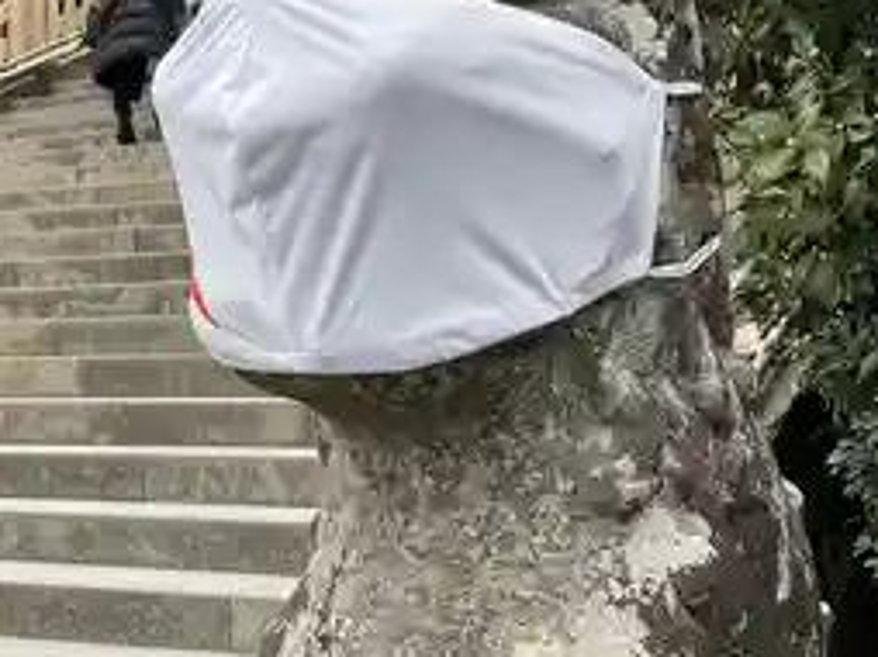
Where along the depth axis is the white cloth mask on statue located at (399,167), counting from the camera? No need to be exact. 175 centimeters.
